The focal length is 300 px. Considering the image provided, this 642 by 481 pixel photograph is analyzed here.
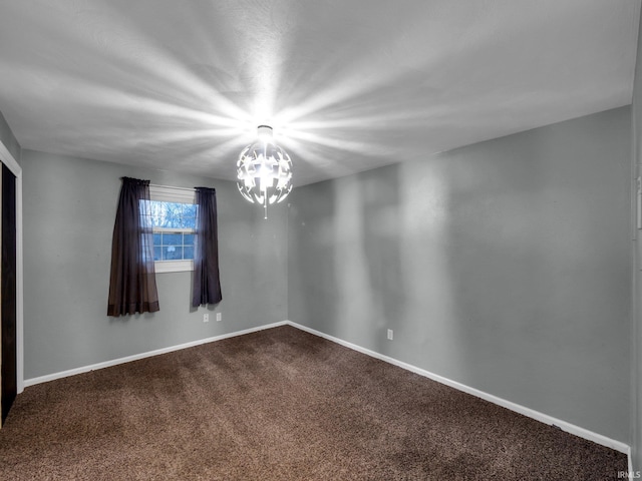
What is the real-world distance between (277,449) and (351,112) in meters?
2.47

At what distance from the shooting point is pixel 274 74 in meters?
1.67

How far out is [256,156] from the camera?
223cm

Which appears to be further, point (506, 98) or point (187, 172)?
point (187, 172)

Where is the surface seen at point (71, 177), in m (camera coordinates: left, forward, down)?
(2.75, 3.32, -0.69)

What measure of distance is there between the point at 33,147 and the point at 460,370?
484cm

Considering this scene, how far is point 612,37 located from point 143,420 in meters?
3.88

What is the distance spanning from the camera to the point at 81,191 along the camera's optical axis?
3.38m

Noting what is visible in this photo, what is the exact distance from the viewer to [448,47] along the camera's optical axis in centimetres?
146

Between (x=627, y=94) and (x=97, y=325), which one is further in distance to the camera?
(x=97, y=325)

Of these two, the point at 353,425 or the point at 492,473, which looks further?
the point at 353,425

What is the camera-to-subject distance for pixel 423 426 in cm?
242

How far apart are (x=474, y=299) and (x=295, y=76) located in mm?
2520

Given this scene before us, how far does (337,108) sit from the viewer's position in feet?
6.89

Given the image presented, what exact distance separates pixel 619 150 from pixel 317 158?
2488mm

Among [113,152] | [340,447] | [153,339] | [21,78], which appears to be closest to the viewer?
[21,78]

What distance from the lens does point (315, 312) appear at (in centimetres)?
472

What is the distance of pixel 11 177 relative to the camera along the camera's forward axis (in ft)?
8.84

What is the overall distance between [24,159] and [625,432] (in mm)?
5647

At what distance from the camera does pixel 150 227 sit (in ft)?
12.4

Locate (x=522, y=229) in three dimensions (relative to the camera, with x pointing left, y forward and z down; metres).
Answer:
(-1.73, 2.59, -0.09)

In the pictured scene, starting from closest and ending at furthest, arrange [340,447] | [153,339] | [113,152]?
[340,447] < [113,152] < [153,339]

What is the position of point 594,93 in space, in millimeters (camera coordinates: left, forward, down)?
(-1760, 1937, -946)
